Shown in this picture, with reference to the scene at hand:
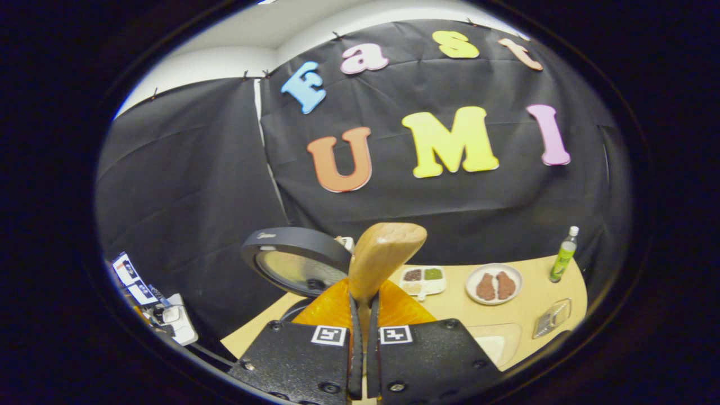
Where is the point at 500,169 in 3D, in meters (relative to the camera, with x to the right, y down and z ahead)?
(0.579, -0.171, 0.563)

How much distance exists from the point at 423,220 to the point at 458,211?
0.162m

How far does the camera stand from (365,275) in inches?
3.78

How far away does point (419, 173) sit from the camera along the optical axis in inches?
28.58

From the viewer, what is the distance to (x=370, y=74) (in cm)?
62.4

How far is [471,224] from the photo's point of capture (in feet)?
2.225

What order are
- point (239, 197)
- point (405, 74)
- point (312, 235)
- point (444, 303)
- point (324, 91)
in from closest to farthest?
1. point (312, 235)
2. point (444, 303)
3. point (405, 74)
4. point (324, 91)
5. point (239, 197)

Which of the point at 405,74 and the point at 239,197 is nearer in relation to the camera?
the point at 405,74

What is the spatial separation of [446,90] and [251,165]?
100.0 cm

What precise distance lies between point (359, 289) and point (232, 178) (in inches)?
39.37

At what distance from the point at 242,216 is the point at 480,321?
116.0 cm

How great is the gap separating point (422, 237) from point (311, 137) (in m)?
0.829

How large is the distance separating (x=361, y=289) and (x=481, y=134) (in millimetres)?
785

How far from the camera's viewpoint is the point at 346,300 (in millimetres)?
102

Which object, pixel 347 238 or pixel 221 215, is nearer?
pixel 347 238

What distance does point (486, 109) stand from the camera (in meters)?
0.511

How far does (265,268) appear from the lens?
0.339 m

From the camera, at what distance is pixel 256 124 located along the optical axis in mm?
730

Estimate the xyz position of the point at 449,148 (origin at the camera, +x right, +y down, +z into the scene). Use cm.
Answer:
(36.8, -27.0, 64.5)

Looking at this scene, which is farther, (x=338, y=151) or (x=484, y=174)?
(x=338, y=151)

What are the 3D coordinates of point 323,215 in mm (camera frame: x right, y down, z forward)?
(-179, 52, 867)

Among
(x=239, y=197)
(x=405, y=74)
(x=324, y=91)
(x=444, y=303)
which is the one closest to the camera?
(x=444, y=303)

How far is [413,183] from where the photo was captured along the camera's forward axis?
74.3cm
